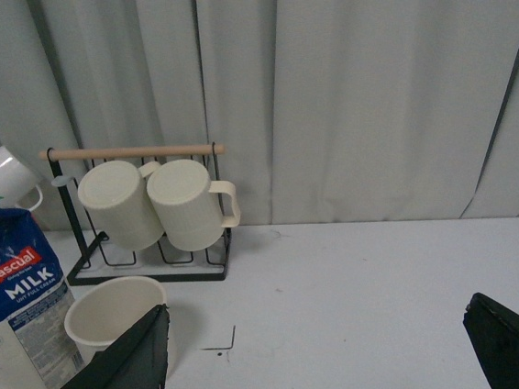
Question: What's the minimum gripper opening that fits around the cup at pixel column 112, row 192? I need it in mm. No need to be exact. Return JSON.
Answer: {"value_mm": 70}

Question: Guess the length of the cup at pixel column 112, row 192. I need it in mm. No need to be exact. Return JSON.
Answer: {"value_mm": 114}

